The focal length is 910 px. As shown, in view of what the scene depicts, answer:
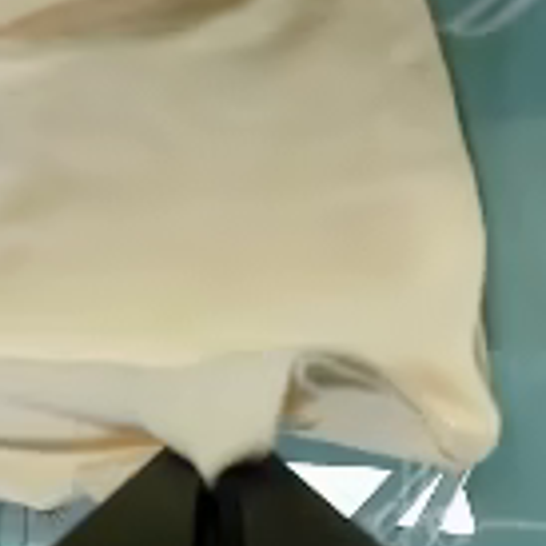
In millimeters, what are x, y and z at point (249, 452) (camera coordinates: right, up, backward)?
(-5, -35, -177)

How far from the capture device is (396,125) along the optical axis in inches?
8.22

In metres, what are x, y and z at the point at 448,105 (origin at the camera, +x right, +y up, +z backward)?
(0.038, 0.037, -0.203)

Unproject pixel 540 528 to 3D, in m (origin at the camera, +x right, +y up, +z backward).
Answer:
(0.067, -0.065, -0.237)

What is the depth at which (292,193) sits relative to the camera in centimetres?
22.4

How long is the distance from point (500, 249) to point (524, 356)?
28mm

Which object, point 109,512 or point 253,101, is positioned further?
point 253,101

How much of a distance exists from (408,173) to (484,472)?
8.2 centimetres

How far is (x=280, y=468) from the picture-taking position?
6.62 inches

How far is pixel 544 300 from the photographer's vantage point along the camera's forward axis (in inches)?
8.35

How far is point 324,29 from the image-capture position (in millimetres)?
205

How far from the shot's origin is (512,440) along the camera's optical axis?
231mm

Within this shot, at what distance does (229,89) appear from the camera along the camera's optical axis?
21.9cm

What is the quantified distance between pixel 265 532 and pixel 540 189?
0.102 meters

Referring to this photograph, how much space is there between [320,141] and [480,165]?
0.121 feet

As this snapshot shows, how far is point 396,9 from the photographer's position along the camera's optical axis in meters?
0.199

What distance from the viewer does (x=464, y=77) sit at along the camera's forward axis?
199mm

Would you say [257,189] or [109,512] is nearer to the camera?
[109,512]

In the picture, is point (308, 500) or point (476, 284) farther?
point (476, 284)

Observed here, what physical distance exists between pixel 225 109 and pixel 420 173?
0.162ft

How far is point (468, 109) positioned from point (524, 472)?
0.093 meters
